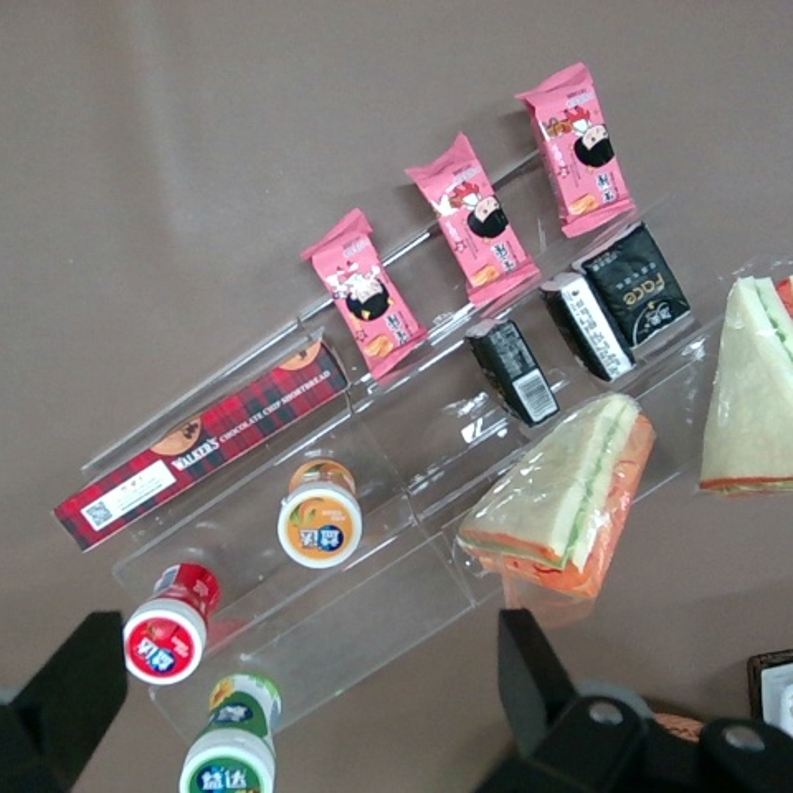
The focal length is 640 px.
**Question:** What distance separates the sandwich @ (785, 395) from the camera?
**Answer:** 35.7 centimeters

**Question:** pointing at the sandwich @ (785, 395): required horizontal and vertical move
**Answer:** 25.1 centimeters right and 2.8 centimeters up

